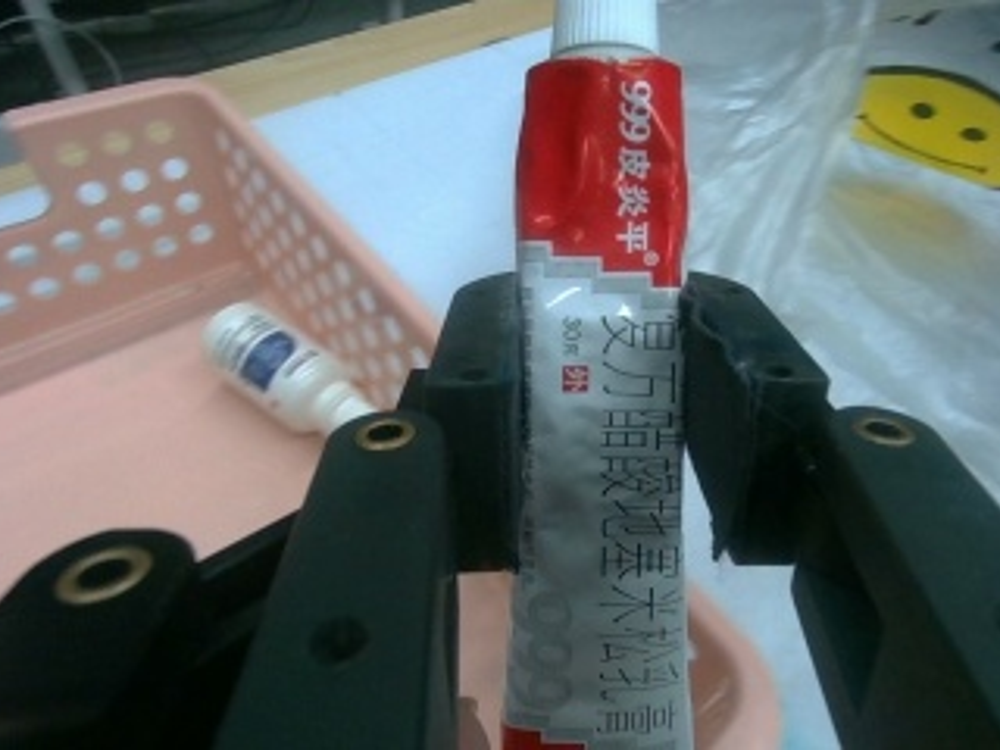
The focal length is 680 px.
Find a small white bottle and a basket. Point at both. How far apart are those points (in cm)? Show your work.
Small white bottle: at (282, 367), depth ≈ 23.8 cm
Basket: at (89, 201), depth ≈ 25.6 cm
Gap across the image ≈ 10.4 cm
Depth gap = 25.6 − 23.8 = 1.8 cm
Distance = √(gap across the image² + depth gap²) = √(10.4² + 1.8²) = 10.6 cm
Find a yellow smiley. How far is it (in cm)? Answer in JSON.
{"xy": [951, 126], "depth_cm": 43.3}
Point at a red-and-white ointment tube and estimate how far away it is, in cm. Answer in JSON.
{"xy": [604, 235], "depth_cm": 9.4}
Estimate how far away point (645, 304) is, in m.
0.095
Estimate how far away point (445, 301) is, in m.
0.305
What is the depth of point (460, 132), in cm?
39.3
